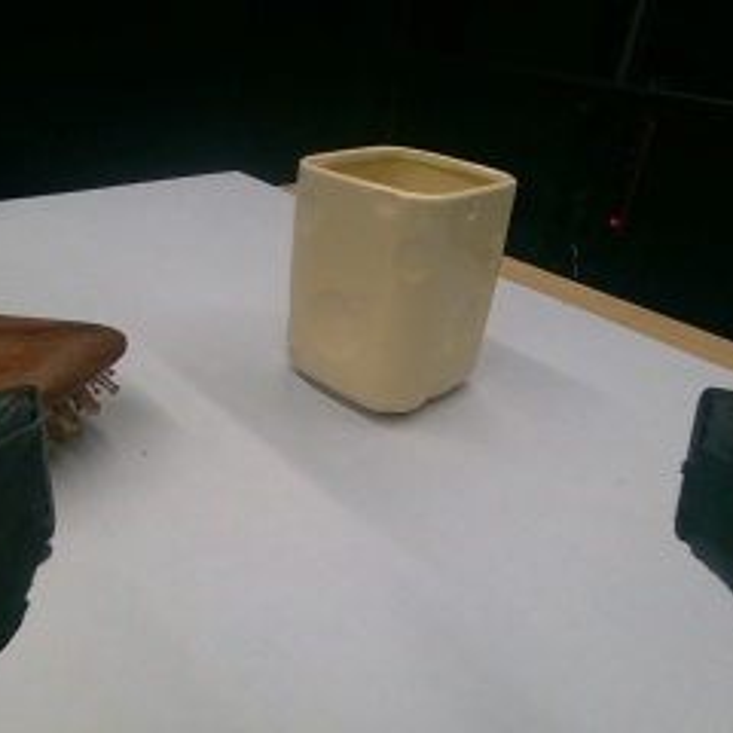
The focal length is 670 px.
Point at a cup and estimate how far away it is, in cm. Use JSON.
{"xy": [401, 206], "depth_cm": 26.4}
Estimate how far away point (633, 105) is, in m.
1.054
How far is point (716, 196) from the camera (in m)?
1.584
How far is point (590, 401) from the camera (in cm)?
34.7
